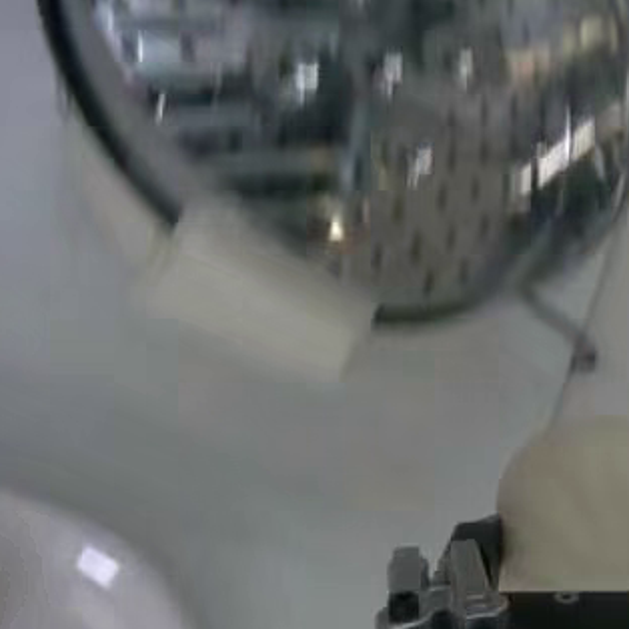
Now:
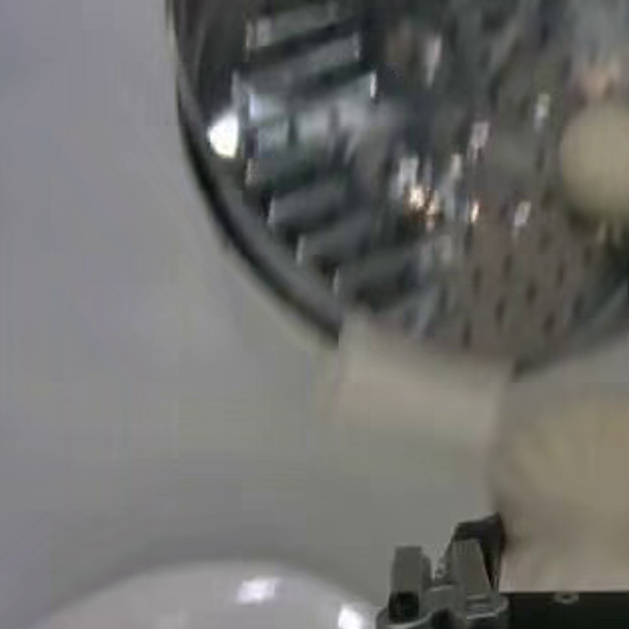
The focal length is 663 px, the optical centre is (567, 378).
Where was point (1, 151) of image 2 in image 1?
out of view
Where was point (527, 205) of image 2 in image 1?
[430, 154]
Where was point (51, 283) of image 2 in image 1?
out of view
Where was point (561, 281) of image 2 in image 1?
[451, 243]
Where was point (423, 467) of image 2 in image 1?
[255, 428]
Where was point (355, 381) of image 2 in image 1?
[188, 266]
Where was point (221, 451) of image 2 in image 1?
[1, 357]
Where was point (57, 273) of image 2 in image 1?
out of view
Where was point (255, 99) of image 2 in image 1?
out of view
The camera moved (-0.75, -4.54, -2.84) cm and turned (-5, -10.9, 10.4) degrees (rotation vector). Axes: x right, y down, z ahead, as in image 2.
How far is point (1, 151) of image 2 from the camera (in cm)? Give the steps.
Match in image 1: out of view, so can't triangulate
Depth by eye ≈ 41.8 cm
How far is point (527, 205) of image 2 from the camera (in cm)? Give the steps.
Match in image 1: (430, 154)
Lens distortion: small
With the camera's turn undone = (430, 154) rotated by (5, 10.9, -10.4) degrees = (512, 112)
Disparity in y = 112 − 205 = -93 px
Pixels from centre = 112 − 378 = -266 px
Depth = (focal length × move down − pixels from centre × move ahead) / disparity = (663 × (-4.54) − (-266) × (-2.84)) / (-93) = (-3010.02 − 755.44) / (-93) = -3765.46 / (-93) = 40.5 cm
